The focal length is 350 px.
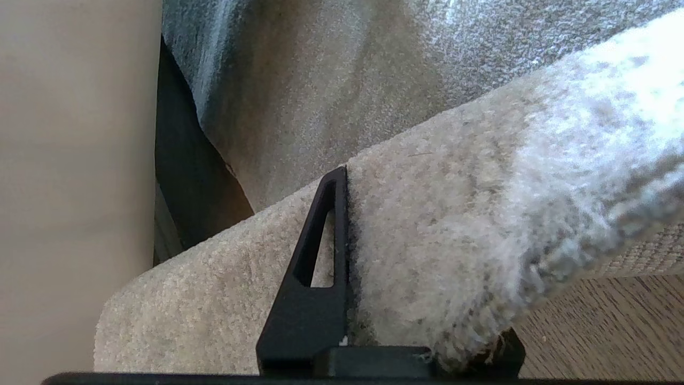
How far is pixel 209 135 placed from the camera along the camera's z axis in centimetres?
45.1

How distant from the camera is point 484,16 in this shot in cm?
20.9

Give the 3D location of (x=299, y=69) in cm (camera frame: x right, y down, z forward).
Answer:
(-4.4, -11.9, 32.7)

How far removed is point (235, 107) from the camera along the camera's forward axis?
16.00 inches

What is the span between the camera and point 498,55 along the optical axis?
0.205m

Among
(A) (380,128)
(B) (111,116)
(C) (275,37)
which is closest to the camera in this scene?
(B) (111,116)

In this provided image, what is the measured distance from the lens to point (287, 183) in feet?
1.203

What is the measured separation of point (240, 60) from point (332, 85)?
151 millimetres

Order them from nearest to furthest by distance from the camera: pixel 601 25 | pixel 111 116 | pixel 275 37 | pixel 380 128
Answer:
pixel 601 25 → pixel 111 116 → pixel 380 128 → pixel 275 37

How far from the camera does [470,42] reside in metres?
0.216

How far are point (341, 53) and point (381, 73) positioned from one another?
0.156ft

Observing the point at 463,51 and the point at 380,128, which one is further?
the point at 380,128

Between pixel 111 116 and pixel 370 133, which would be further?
pixel 370 133

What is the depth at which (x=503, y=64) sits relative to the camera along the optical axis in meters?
0.204

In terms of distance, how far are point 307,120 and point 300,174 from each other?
5.5 centimetres

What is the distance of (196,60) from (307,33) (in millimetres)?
225

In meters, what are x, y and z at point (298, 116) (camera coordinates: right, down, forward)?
(-0.046, -0.076, 0.336)

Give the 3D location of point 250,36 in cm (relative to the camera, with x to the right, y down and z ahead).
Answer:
(-10.4, -17.2, 37.2)

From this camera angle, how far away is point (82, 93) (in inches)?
7.60

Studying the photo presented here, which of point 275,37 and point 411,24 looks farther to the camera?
point 275,37

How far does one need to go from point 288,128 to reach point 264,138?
0.045 m

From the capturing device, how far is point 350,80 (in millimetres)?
287

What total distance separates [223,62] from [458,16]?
29.7cm
